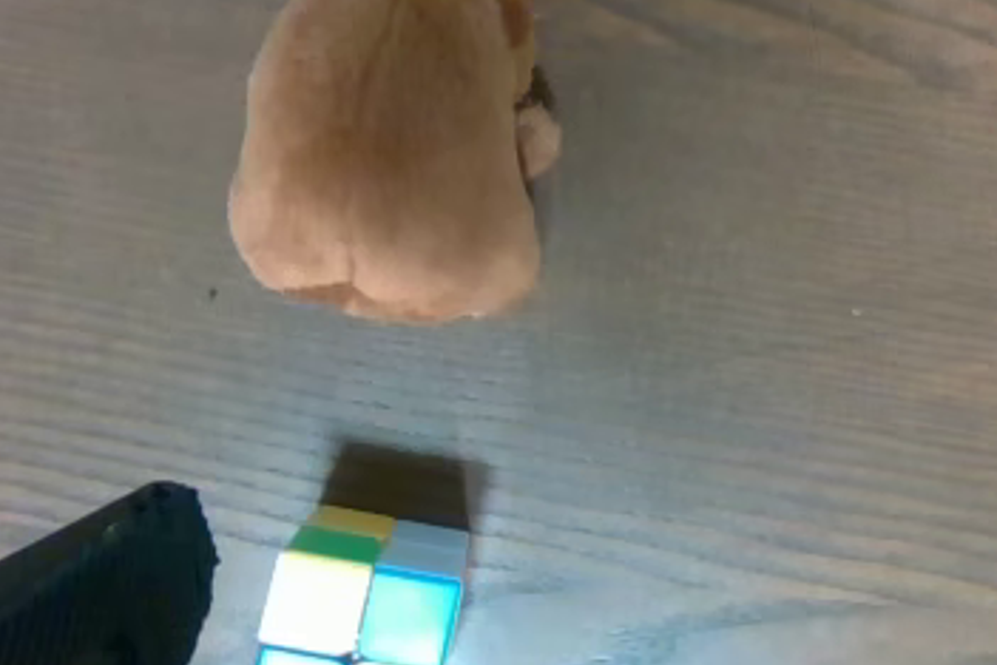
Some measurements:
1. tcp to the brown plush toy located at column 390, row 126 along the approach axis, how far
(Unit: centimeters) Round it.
14 cm
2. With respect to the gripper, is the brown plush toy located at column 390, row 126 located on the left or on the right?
left
